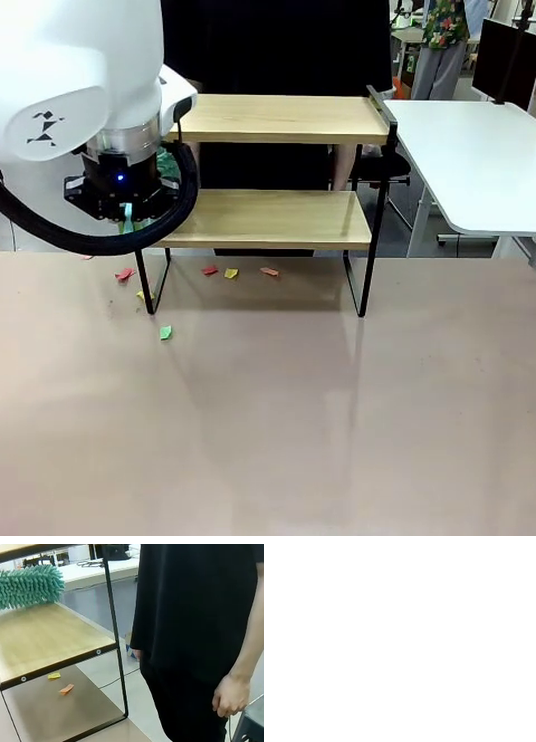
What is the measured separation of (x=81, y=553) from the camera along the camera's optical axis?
535.2 centimetres

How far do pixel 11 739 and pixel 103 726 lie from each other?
0.19m

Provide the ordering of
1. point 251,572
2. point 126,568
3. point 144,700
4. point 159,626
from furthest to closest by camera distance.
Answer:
point 126,568 → point 144,700 → point 159,626 → point 251,572

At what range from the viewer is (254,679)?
2012 mm

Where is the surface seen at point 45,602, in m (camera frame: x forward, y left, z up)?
(0.793, 0.237, 0.115)

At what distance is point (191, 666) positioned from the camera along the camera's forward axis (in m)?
0.65

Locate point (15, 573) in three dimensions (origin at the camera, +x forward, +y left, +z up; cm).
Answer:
(74.7, 31.2, 19.5)

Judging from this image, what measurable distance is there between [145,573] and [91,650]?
12.94 inches

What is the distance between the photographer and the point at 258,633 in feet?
1.77

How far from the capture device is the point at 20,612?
723 mm

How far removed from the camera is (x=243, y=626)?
57.2 centimetres

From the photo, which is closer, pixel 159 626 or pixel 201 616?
pixel 201 616

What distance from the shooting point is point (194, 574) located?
1.859ft

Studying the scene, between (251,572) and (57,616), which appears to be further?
(57,616)

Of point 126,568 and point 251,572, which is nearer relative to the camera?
point 251,572

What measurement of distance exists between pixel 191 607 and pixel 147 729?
1.21 meters

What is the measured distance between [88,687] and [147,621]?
22.7 centimetres

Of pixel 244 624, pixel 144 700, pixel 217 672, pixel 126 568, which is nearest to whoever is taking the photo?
pixel 244 624

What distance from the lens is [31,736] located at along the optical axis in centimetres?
53.0

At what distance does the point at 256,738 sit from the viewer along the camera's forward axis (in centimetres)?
111.1

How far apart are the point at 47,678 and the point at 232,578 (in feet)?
1.64

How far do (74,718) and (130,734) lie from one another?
130 mm

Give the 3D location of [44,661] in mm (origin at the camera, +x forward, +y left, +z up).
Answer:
(454, 139, -28)
